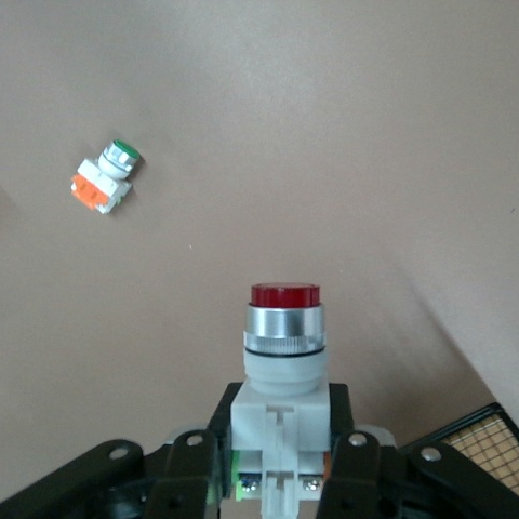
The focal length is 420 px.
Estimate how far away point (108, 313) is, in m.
0.430
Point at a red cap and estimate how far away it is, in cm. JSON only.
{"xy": [267, 294], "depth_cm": 13.6}
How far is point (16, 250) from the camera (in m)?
0.417
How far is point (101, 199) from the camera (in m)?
0.378
